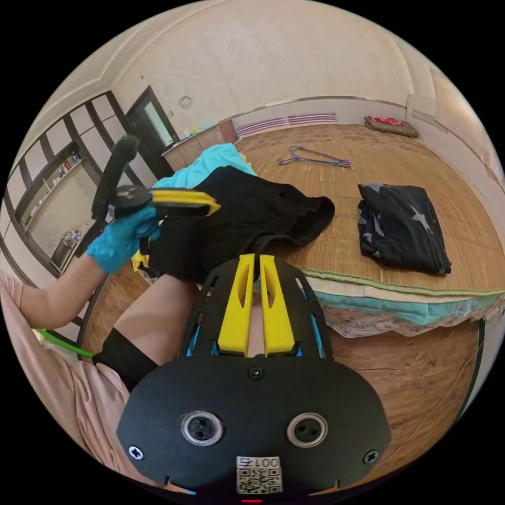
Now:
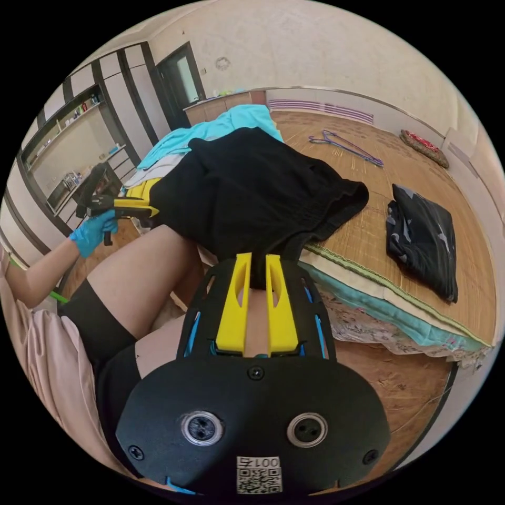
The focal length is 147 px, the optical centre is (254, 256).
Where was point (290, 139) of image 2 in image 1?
[261, 168]
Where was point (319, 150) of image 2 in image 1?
[288, 171]
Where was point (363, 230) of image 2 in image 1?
[336, 240]
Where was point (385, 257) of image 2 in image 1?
[360, 258]
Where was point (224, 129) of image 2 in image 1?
[200, 175]
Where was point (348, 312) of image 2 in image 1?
[343, 313]
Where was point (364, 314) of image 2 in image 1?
[356, 312]
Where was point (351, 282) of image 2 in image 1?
[331, 290]
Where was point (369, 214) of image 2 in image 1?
[340, 222]
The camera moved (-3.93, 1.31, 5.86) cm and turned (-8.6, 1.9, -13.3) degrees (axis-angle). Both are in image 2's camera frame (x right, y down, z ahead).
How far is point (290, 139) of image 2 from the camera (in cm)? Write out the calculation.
Match in image 1: (261, 168)
Lens distortion: too large to triangulate
Depth by eye ≈ 61.2 cm
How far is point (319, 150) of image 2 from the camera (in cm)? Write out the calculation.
Match in image 1: (288, 171)
Lens distortion: too large to triangulate
Depth by eye ≈ 50.6 cm
